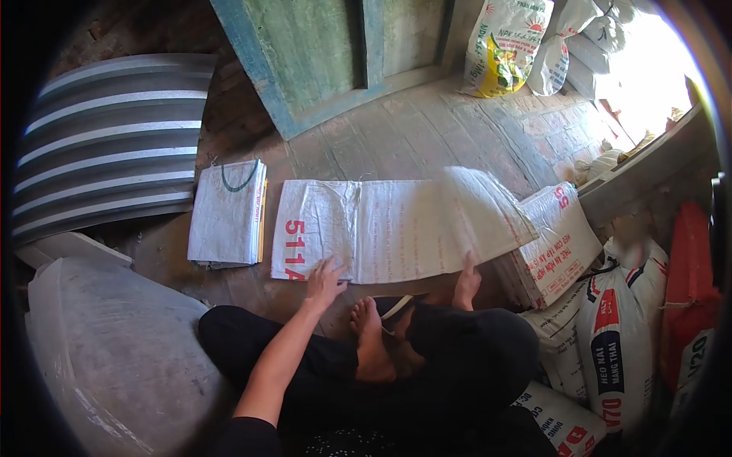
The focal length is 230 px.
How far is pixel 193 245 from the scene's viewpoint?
1.938ft

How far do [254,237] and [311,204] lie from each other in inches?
8.03

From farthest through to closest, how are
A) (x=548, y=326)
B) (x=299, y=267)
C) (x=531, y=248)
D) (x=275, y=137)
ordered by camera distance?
(x=275, y=137) > (x=299, y=267) > (x=531, y=248) > (x=548, y=326)

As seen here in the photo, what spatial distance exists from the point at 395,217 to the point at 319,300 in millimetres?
337

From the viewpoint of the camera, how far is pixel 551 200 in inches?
20.80

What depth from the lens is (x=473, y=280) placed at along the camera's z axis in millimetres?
508

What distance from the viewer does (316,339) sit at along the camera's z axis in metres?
0.472

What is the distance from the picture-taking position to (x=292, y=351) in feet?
1.249

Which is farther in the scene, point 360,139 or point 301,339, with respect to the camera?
point 360,139

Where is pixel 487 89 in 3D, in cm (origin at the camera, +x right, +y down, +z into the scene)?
(49.0, -60.3, 75.8)

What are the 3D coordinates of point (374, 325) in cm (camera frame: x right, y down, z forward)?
(1.1, 23.6, 56.7)

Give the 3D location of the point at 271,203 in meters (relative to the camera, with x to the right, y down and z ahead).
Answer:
(-0.329, -0.097, 0.724)

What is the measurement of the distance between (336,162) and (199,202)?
49.5cm

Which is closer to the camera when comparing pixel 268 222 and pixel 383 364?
pixel 383 364

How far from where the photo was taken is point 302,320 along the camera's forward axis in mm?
465

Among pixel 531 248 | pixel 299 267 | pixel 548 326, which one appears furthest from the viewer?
pixel 299 267

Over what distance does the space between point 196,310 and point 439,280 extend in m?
0.721

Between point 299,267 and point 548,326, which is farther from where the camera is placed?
point 299,267

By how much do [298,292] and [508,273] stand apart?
0.615m

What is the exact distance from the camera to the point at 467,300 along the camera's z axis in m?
0.493

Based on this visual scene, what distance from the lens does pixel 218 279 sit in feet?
2.202

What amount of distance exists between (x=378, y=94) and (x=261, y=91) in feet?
1.450

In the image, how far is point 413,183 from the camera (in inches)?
28.94
